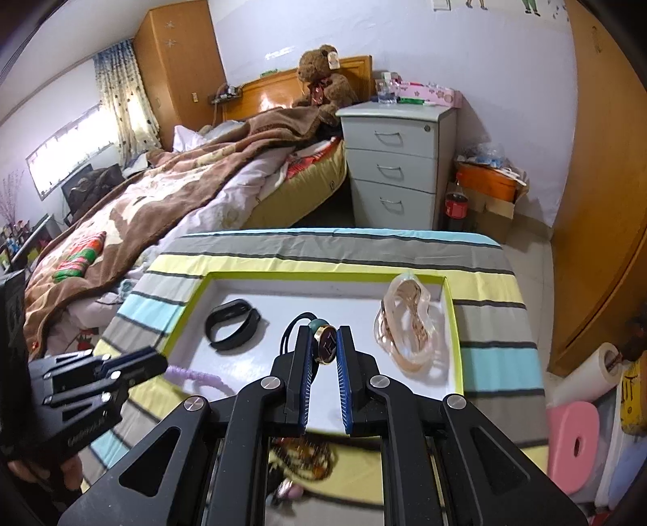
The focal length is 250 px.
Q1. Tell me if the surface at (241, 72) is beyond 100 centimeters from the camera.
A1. Yes

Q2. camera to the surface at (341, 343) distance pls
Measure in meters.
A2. 0.103 meters

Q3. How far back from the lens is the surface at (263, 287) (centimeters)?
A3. 28.9 centimeters

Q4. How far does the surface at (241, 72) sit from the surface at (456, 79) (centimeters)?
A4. 166.9 centimeters

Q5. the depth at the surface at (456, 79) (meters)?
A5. 0.777 meters

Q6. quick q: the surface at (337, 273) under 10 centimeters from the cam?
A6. No

